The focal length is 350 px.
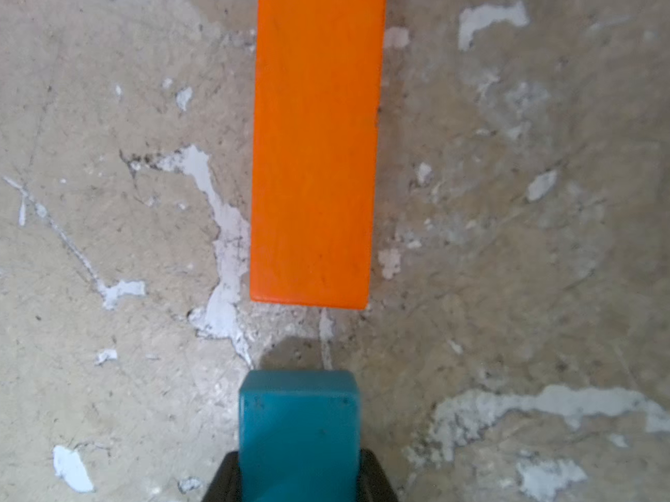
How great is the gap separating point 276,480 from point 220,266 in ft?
0.177

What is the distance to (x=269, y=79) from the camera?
0.266 feet

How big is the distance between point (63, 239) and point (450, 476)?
13.1cm

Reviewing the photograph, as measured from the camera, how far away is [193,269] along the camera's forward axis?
9.8cm

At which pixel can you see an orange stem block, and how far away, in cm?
(315,135), 8.1 cm

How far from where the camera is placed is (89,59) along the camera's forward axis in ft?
0.325

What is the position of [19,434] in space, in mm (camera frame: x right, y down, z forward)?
(-107, 58, 103)

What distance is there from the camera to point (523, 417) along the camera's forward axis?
9.4 cm

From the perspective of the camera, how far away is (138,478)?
0.331ft

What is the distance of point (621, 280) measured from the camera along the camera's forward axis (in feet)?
0.301

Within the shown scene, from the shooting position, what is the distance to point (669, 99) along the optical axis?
0.090 metres

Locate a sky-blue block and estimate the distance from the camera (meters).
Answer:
(299, 419), 0.081 meters

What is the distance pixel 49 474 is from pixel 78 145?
102 mm

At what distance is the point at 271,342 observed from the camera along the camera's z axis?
0.097 metres

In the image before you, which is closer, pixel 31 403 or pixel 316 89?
pixel 316 89

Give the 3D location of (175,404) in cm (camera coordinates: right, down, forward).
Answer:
(-4.9, 4.4, 9.9)
